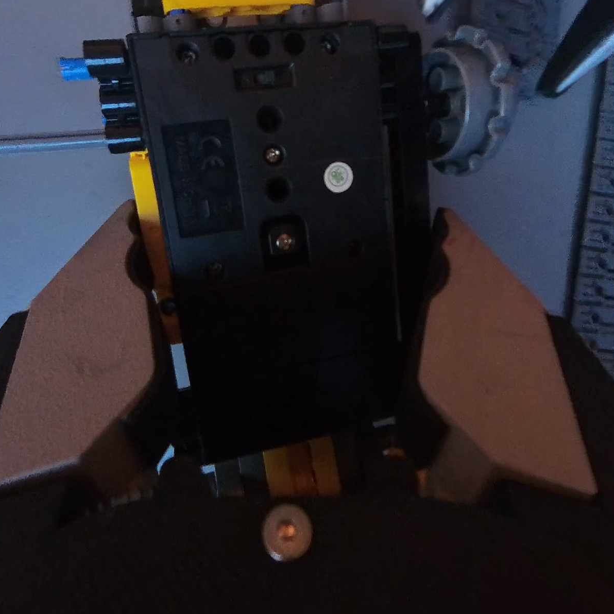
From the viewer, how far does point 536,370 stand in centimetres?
7.9

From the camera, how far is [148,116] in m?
0.084

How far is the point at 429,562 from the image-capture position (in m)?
0.053

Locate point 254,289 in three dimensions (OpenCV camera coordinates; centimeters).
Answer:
(-1.3, -0.6, 10.1)

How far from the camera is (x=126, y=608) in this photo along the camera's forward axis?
0.160 feet

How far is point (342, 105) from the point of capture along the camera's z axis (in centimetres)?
9.2

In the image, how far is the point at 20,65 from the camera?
0.124 metres

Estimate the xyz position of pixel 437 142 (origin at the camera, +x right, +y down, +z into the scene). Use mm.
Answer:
(35, -45, 108)

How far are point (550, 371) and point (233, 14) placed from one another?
4.20 inches

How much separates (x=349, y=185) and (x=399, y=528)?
0.233 ft

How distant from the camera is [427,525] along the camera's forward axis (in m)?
0.056

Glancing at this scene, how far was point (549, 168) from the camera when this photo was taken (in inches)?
7.13

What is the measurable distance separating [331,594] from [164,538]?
20 mm

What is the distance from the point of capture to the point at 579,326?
0.192 meters

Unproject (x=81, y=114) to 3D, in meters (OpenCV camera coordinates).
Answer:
(-0.078, -0.068, 0.132)
